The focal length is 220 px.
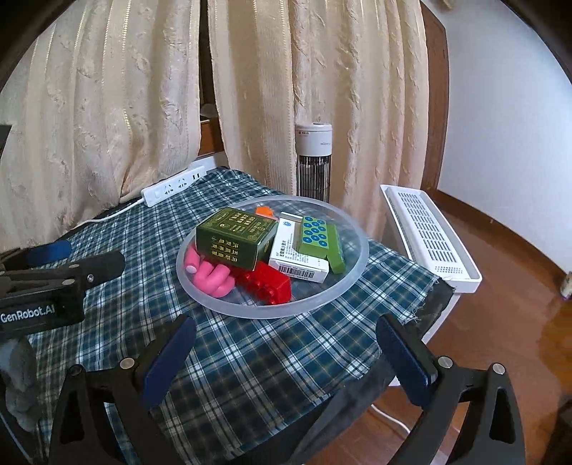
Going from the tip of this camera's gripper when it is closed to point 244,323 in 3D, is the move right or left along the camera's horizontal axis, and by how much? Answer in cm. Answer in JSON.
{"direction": "left", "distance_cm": 4.2}

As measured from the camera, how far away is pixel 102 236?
14.46 inches

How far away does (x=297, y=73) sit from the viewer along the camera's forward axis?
0.521m

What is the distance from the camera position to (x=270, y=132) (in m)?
0.548

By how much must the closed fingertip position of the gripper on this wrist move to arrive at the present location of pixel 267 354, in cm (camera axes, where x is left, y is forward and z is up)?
(1.8, 4.7, -5.2)

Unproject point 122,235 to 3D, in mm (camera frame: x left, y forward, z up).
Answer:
(341, 363, 34)

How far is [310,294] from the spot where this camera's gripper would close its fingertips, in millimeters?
103

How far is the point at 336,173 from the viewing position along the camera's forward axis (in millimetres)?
880

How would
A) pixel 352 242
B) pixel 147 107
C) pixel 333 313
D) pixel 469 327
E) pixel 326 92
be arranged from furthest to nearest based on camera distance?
1. pixel 469 327
2. pixel 326 92
3. pixel 147 107
4. pixel 352 242
5. pixel 333 313

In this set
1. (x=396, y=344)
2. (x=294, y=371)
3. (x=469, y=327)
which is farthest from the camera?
(x=469, y=327)

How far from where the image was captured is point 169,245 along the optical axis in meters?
0.318

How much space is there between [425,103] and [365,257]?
1.273 meters

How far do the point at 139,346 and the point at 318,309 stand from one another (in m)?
0.193

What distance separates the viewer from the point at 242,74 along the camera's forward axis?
0.471 meters

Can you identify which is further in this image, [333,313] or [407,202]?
[407,202]

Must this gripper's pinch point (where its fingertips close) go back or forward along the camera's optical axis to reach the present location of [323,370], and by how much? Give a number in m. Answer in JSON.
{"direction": "forward", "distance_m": 0.032}

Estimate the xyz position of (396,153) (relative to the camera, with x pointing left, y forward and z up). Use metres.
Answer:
(-0.567, 0.969, 0.511)

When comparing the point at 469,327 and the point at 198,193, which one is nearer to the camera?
the point at 198,193

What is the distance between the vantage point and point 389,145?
95.6 centimetres

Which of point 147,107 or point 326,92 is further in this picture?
point 326,92

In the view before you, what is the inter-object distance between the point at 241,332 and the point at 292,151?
0.523m

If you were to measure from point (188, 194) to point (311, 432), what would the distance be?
51.2 centimetres

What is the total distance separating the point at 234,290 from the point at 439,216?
2.286 feet

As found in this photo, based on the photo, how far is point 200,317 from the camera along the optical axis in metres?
0.210

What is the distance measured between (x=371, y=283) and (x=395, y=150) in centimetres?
103.1

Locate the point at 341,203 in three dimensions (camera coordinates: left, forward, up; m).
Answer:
(-0.240, 0.944, 0.216)

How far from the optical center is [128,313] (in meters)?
0.212
